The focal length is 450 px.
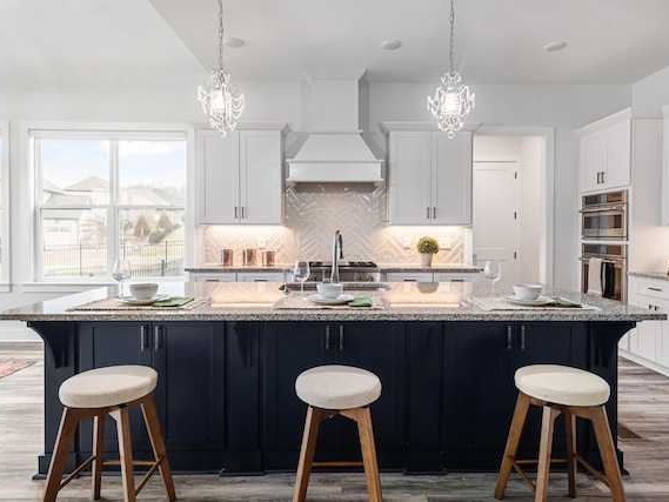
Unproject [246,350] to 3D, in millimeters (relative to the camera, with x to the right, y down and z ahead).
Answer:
(-448, 510, 2286)

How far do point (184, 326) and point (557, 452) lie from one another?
2042 millimetres

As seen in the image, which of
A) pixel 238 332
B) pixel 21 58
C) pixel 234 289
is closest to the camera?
pixel 238 332

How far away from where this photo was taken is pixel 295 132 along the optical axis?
5.20 meters

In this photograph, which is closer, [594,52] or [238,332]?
[238,332]

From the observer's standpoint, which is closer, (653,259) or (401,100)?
(653,259)

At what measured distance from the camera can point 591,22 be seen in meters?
3.67

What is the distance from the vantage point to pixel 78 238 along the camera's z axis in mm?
5388

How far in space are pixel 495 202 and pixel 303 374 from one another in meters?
5.49

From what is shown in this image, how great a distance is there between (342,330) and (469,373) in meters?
0.69

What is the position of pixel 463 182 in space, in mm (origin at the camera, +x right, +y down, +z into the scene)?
(1422, -748, 4871)

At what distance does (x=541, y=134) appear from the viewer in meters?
5.21

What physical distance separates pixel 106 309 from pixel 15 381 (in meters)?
2.52

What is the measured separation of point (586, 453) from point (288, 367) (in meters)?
1.62

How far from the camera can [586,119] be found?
518 centimetres

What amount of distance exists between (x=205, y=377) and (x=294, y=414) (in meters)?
0.49

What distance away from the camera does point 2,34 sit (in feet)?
13.9

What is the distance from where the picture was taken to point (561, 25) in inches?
147

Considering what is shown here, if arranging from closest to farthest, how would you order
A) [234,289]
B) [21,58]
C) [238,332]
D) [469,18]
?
[238,332] → [234,289] → [469,18] → [21,58]

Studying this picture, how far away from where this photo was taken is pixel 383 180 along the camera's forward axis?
4.97 m

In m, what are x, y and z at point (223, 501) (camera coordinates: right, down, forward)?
(-0.51, 1.17, 2.10)

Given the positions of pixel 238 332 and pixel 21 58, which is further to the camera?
pixel 21 58

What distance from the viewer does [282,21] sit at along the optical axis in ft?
12.1
